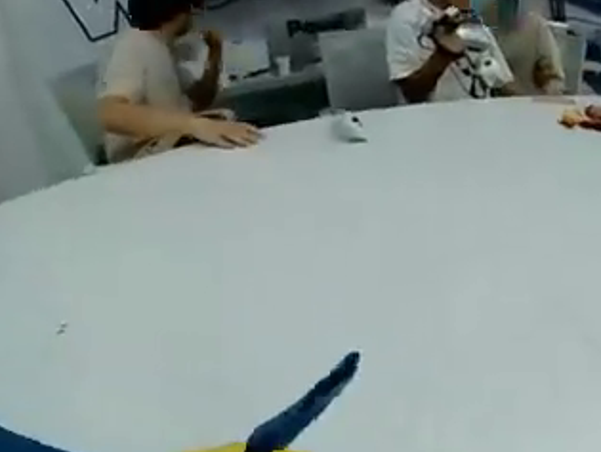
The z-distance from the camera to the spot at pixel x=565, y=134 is 70.1 cm.
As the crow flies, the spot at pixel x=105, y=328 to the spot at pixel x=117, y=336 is 2.4 cm.
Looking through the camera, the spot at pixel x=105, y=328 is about 37.5 cm away.
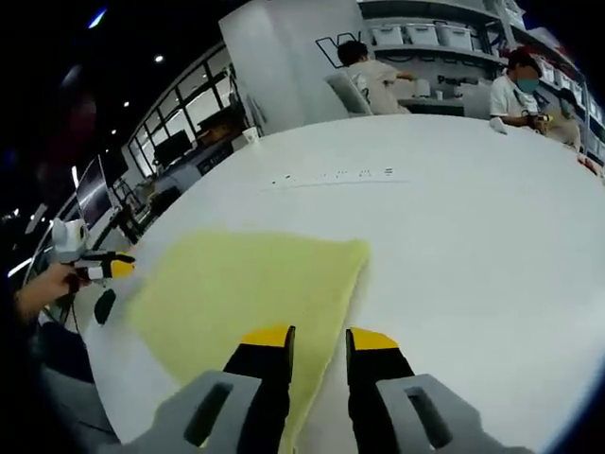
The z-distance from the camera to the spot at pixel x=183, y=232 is 38.2 cm.
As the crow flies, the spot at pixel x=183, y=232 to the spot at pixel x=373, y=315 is 41.8 cm.
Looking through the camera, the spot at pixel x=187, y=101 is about 278.8 cm away.
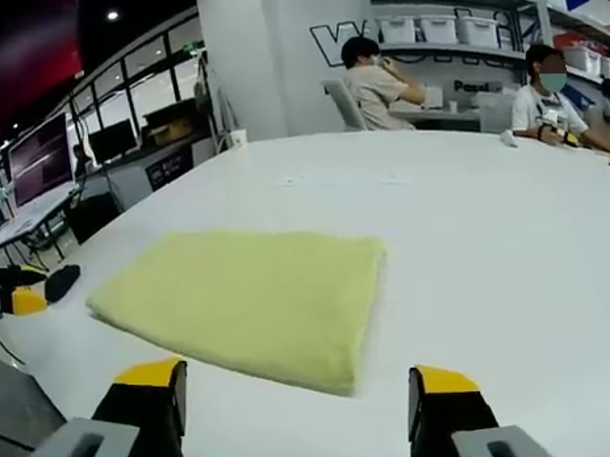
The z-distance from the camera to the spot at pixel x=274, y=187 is 62.5 cm.
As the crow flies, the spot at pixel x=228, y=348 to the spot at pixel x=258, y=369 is 4.1 cm.
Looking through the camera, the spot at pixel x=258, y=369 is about 21.5 cm away.
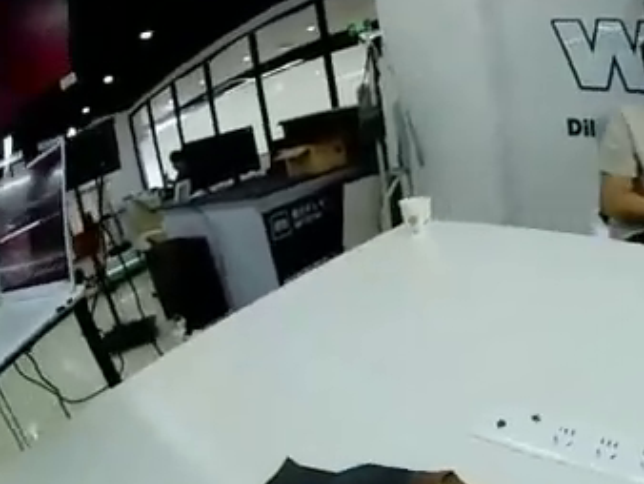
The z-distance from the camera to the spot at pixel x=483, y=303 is 53.4 cm.
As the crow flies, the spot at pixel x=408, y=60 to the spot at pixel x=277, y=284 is 159.9 cm.
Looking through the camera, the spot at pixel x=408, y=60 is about 232.7 cm away.
